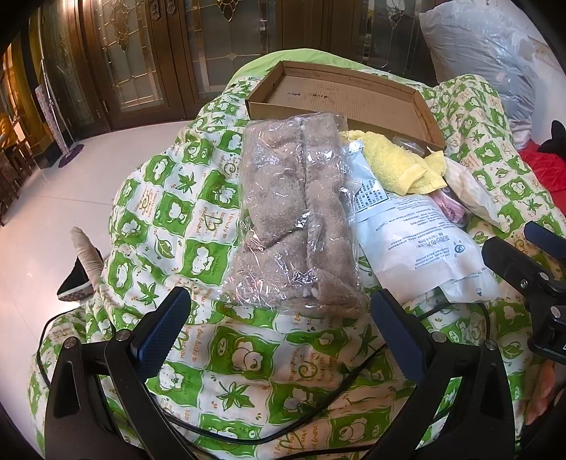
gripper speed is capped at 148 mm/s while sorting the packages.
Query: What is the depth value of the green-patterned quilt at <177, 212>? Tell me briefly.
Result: About 19.3 cm from the camera.
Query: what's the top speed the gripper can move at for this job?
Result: the gripper can go up to 148 mm/s.
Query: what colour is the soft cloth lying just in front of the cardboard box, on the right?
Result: pale yellow
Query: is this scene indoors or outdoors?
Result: indoors
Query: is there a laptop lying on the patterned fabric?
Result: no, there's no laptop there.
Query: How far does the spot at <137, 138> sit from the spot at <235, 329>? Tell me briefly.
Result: 159.7 cm or so.
